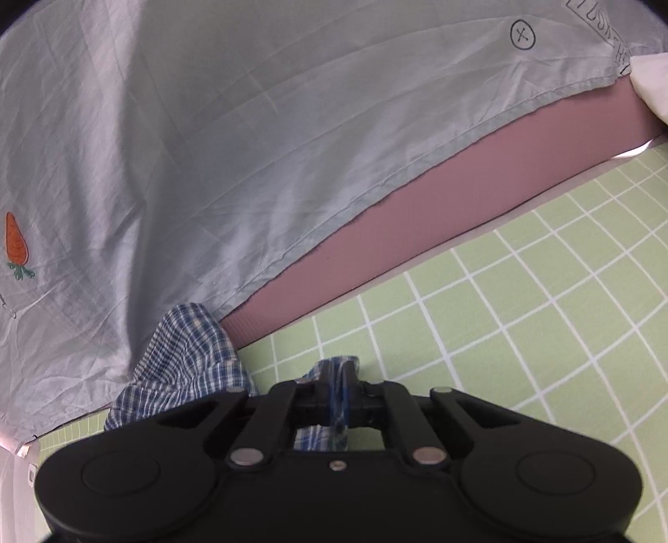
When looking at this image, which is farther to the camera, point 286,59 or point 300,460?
point 286,59

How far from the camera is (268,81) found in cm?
15.0

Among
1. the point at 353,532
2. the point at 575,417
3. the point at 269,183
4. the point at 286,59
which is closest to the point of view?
the point at 353,532

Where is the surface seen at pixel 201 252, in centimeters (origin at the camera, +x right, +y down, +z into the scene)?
(-10.3, -2.9, 21.4)

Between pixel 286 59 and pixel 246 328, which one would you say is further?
pixel 246 328

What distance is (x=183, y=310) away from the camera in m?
0.215

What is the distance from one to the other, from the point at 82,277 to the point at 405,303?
0.834 feet

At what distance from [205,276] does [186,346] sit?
5.6cm

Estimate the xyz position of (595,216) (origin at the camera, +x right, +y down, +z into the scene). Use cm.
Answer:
(18.7, -5.5, 16.9)

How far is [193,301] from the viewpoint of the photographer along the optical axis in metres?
0.234

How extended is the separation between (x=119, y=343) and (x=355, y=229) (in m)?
0.242

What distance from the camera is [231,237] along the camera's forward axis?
0.212 meters

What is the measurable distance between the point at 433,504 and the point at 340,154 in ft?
0.638

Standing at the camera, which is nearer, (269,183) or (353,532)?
(353,532)

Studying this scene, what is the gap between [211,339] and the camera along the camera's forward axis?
207 mm

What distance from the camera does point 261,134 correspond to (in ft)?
0.566

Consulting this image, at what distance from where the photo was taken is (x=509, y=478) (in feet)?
0.148

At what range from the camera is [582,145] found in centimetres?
18.3

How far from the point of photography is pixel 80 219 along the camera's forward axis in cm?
15.9

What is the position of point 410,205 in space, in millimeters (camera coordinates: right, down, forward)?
(48, -60, 211)

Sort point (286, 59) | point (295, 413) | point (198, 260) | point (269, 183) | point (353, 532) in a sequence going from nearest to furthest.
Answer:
1. point (353, 532)
2. point (295, 413)
3. point (286, 59)
4. point (269, 183)
5. point (198, 260)

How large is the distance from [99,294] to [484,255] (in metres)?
0.302

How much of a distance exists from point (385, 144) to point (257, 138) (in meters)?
0.082
